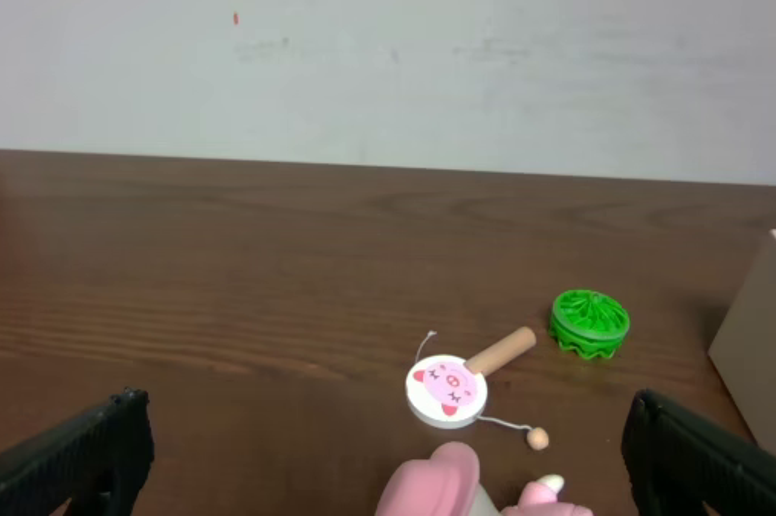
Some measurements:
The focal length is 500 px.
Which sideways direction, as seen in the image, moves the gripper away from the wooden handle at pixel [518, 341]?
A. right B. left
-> B. left
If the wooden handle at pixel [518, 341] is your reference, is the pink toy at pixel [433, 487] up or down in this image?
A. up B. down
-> B. down
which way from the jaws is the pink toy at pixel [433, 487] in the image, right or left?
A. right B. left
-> A. right
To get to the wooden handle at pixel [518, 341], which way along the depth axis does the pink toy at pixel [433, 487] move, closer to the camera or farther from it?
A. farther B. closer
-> A. farther
